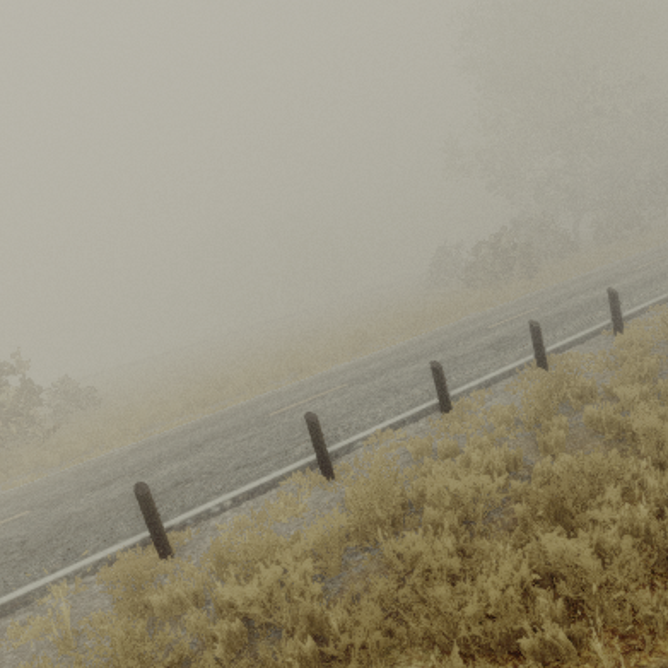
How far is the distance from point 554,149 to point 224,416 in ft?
104

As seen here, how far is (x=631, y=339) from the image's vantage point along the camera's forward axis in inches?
406

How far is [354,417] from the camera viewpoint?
10402mm

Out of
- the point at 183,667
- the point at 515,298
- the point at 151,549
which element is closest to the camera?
the point at 183,667

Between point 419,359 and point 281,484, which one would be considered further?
point 419,359

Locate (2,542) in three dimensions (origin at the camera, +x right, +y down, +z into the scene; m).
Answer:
(-5.37, 3.40, 8.34)

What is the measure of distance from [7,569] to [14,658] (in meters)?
2.36

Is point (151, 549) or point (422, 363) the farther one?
point (422, 363)

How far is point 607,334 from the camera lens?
1212 centimetres

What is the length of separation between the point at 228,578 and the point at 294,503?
6.59 ft

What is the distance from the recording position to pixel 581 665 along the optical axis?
3.59 m

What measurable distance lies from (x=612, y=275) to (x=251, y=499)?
17.0m

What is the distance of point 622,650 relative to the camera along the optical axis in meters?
3.64

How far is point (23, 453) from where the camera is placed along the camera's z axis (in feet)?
54.8

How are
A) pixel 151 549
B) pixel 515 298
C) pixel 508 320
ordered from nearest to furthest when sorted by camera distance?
pixel 151 549 → pixel 508 320 → pixel 515 298

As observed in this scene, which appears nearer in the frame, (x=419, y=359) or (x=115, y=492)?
(x=115, y=492)

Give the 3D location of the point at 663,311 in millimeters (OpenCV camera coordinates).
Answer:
(7328, -390, 12515)

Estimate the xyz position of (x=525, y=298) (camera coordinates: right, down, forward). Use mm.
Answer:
(7210, -1183, 21216)

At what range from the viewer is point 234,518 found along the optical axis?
6.97 meters

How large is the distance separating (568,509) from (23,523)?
8.79 m

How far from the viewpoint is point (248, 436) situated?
11.0 m
